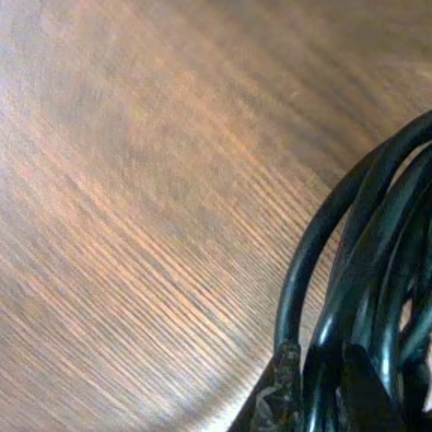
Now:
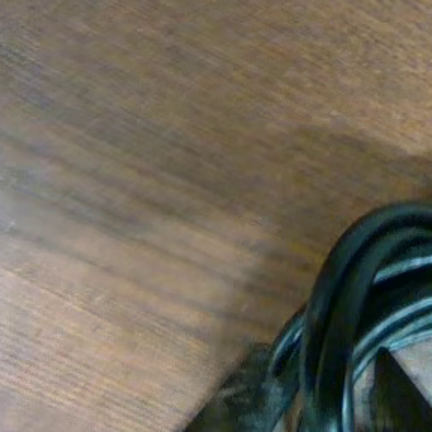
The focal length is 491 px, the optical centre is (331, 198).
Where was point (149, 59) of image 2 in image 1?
out of view
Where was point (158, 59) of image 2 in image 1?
out of view
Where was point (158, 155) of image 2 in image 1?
out of view
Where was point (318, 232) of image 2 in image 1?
[370, 59]
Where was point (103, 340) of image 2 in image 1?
[179, 84]
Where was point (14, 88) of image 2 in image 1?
out of view
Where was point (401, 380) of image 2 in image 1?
on the gripper
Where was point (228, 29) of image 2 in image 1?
out of view
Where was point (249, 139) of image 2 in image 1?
out of view
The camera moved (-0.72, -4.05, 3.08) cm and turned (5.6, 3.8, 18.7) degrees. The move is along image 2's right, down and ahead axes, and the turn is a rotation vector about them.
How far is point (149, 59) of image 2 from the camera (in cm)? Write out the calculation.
Same point in image 1: out of view, so can't triangulate
Depth ≈ 13.1 cm
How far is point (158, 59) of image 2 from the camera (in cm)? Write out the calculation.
Same point in image 1: out of view, so can't triangulate
Depth ≈ 13.2 cm
